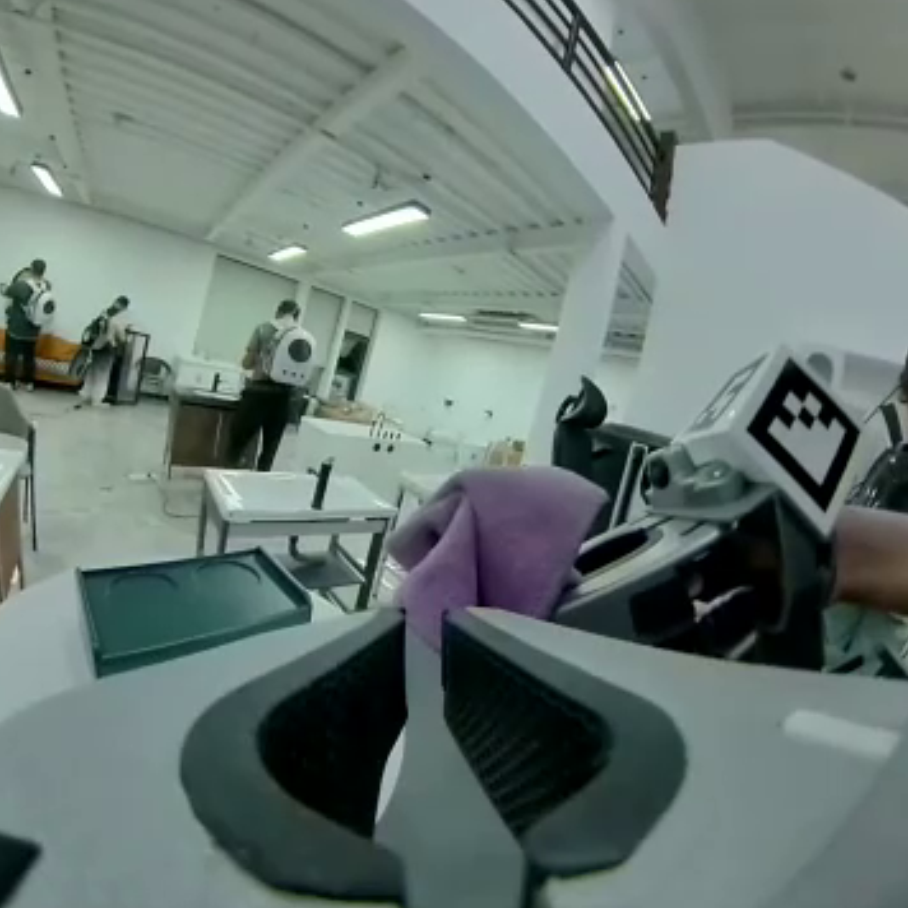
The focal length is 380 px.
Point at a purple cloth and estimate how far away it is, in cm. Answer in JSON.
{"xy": [498, 536], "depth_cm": 15.0}
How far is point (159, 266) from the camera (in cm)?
442.5
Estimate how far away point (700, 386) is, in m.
2.452
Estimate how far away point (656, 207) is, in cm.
286.2
